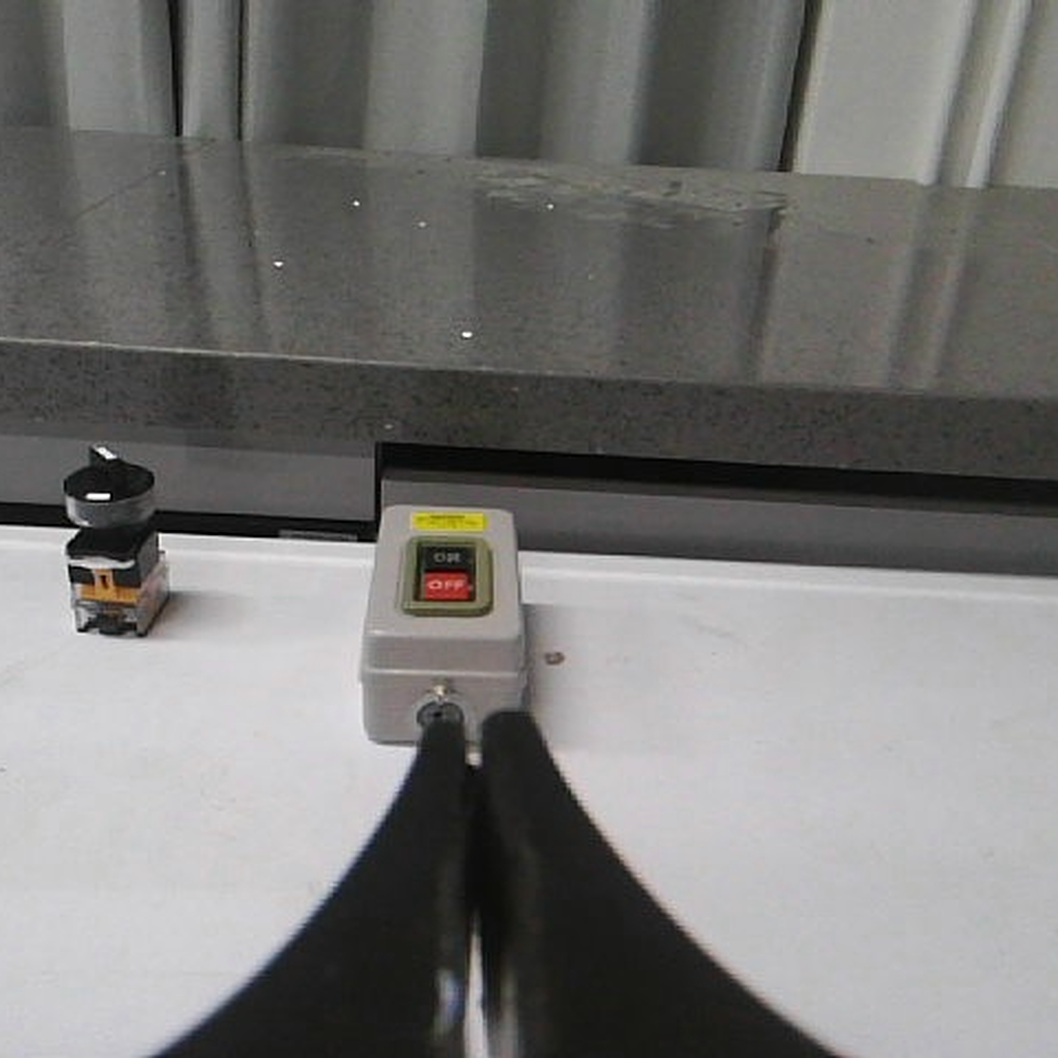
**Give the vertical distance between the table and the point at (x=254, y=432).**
Relative to the table, the height of the point at (x=254, y=432) is 5.9 cm.

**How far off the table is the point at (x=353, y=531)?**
Relative to the table, the height of the point at (x=353, y=531) is 0.0 cm.

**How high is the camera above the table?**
The camera is 25.8 cm above the table.

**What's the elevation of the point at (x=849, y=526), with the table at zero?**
The point at (x=849, y=526) is 2.1 cm above the table.

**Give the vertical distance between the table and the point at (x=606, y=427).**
Measured up from the table, the point at (x=606, y=427) is at 7.1 cm.

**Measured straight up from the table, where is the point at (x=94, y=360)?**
Measured up from the table, the point at (x=94, y=360) is at 8.9 cm.

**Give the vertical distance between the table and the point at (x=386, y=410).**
Measured up from the table, the point at (x=386, y=410) is at 7.3 cm.

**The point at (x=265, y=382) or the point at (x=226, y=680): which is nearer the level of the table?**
Of the point at (x=265, y=382) and the point at (x=226, y=680), the point at (x=226, y=680) is lower.

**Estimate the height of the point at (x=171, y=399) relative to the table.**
Measured up from the table, the point at (x=171, y=399) is at 7.3 cm.

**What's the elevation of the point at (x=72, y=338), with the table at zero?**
Relative to the table, the height of the point at (x=72, y=338) is 9.5 cm.

